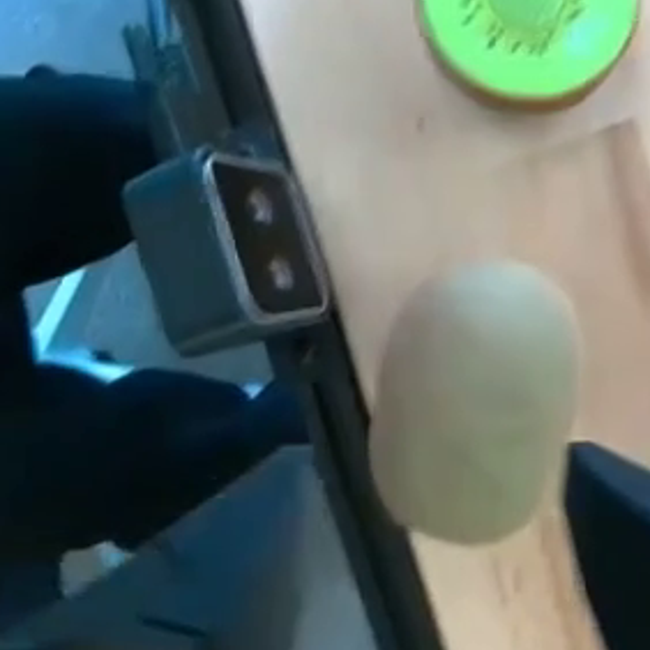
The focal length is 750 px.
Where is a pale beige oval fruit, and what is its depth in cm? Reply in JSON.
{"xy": [473, 397], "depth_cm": 15.5}
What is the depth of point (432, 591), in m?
0.22
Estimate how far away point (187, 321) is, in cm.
17.6
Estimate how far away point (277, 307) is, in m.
0.19
